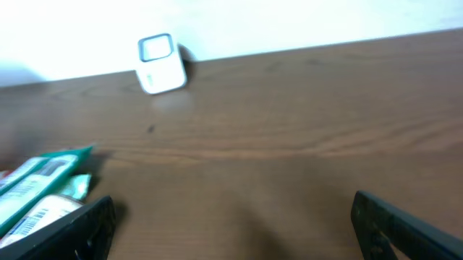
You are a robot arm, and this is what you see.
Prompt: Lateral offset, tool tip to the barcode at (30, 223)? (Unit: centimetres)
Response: 16.9 centimetres to the left

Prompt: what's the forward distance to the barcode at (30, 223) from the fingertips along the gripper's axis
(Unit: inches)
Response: about 2.9 inches

